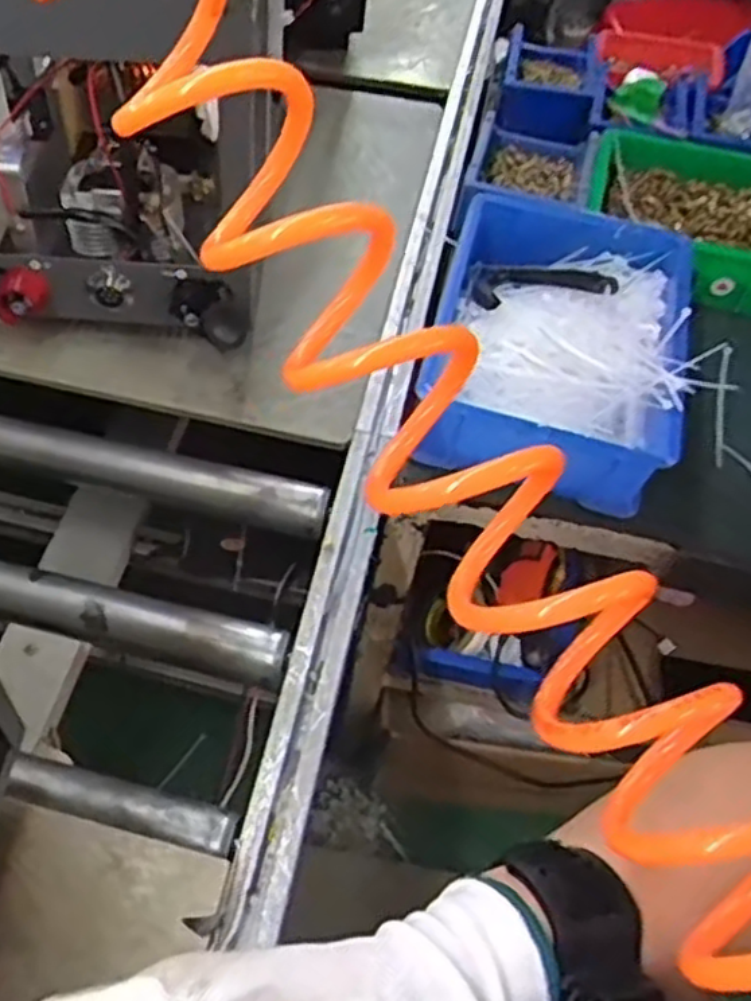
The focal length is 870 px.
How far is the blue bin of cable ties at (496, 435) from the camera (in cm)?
77.6
